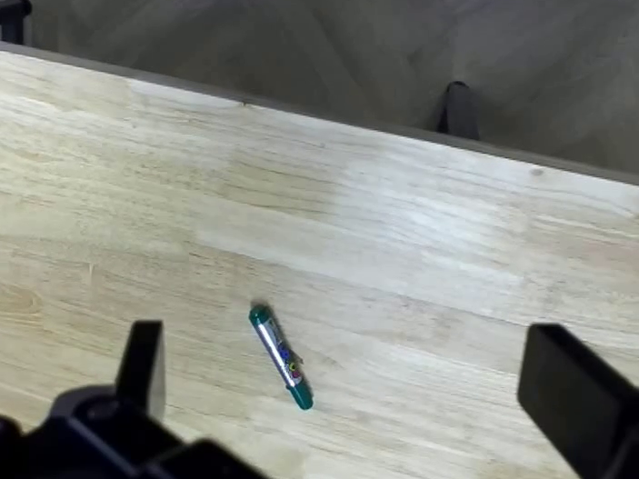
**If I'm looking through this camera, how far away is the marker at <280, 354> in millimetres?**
It's about 628mm away.

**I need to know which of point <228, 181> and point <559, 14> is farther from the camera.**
It's point <559, 14>.

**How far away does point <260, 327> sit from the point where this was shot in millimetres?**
About 616mm from the camera.

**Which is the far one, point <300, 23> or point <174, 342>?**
Farther: point <300, 23>

